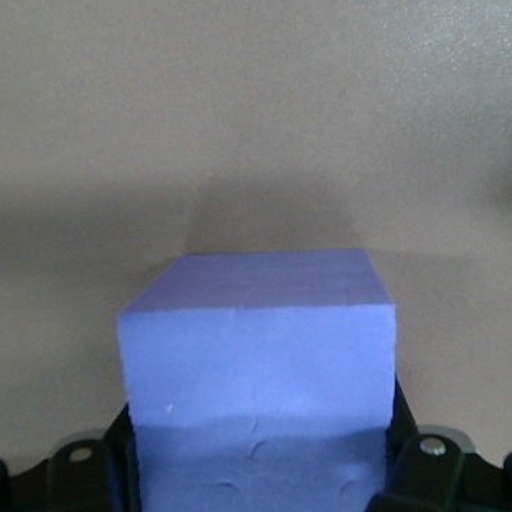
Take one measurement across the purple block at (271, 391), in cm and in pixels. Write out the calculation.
Physical span ≈ 5.7 cm
Opposite edges: (127, 391), (392, 391)
Span in the image = 392 − 127 = 265 px
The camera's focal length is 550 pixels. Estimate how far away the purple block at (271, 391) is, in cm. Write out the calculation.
Depth = focal length × physical span ÷ span in the image = 550 × 5.7 ÷ 265 = 11.8 cm
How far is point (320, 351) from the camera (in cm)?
11.5
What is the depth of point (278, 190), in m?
0.175
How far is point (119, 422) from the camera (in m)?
0.127
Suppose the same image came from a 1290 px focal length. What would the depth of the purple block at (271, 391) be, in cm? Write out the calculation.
Depth = focal length × physical span ÷ span in the image = 1290 × 5.7 ÷ 265 = 27.7 cm
